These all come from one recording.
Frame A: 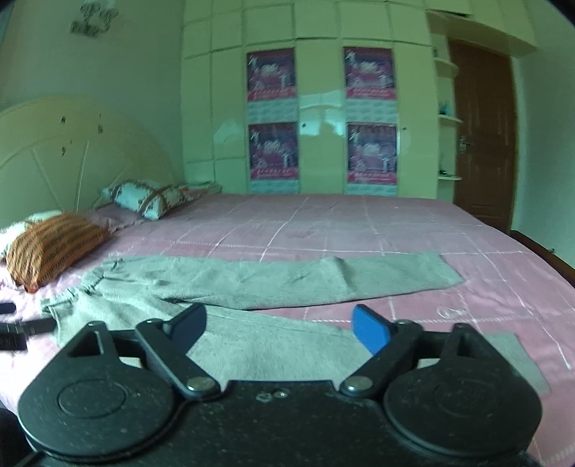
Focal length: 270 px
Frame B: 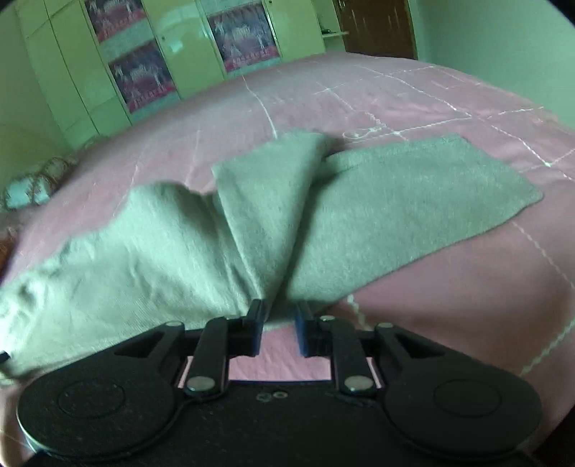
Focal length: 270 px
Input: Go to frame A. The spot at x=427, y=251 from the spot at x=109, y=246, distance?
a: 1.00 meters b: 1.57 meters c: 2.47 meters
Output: a
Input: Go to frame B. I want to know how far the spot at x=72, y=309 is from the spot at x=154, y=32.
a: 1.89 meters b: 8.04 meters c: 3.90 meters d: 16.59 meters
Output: a
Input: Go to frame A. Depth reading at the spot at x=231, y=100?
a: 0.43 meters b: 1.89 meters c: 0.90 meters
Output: b
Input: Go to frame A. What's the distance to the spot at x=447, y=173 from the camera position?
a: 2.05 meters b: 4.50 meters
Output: a
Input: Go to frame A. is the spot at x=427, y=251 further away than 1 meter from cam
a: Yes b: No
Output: b
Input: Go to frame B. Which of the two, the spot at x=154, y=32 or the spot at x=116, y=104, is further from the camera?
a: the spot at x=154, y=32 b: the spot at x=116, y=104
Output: b
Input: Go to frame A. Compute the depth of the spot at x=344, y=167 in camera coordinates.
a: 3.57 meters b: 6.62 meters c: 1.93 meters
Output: c
